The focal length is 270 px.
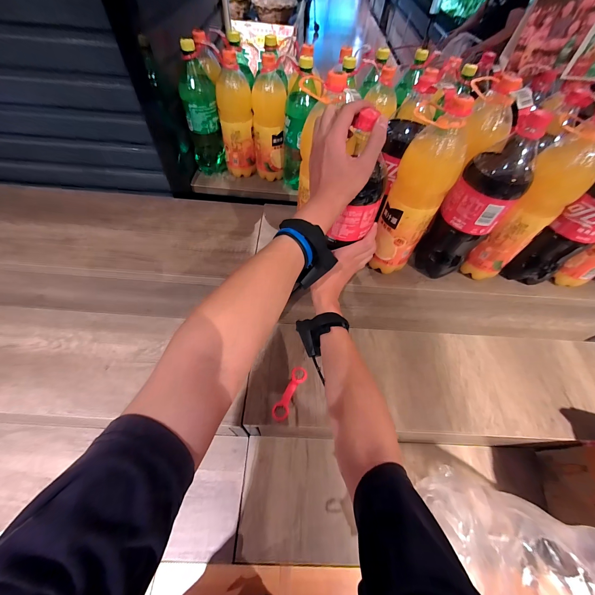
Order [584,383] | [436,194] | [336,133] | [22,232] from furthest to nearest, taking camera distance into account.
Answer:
[584,383], [22,232], [436,194], [336,133]

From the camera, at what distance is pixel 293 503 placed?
69.4cm

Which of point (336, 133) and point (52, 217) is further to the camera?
point (52, 217)

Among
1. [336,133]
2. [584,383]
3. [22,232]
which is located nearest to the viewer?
[336,133]

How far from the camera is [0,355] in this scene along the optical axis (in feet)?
2.14

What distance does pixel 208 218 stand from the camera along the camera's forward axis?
27.13 inches

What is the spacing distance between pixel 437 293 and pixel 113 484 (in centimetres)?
66.4

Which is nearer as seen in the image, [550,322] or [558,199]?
[558,199]

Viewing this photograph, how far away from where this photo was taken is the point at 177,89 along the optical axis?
2.121 ft

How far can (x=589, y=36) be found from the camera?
1.878ft

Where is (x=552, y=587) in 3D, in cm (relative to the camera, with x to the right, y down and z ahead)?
(54.8, 62.5, 57.4)

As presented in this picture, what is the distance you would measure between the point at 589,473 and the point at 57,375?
51.80 inches

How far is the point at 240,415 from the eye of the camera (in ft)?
2.07

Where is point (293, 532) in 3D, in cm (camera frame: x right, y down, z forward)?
(-1.0, 59.0, 67.1)

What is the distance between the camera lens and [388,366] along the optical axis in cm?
70.5

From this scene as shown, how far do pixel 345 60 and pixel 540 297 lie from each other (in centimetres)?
71.9

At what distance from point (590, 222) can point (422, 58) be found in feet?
1.76

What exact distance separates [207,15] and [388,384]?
1.39 meters

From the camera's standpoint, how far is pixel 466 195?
46.7 cm

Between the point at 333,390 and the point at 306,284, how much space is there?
16.0 cm

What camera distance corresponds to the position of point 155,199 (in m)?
0.72

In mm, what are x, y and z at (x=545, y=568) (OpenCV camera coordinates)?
(547, 600, 589)

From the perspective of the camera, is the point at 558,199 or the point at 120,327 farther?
the point at 120,327
